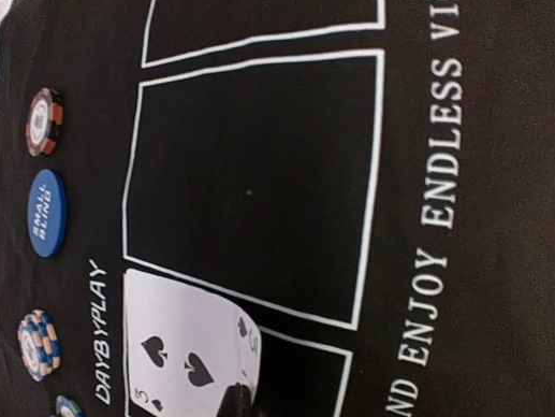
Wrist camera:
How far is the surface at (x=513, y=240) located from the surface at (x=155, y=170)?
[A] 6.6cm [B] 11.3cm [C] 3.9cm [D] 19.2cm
[B]
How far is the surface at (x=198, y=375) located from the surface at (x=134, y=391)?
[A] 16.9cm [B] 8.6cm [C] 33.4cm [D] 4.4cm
[D]
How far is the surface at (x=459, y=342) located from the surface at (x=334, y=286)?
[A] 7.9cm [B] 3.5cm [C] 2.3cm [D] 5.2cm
[B]
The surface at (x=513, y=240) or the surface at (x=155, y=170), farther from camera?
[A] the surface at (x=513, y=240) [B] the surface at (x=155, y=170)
[B]
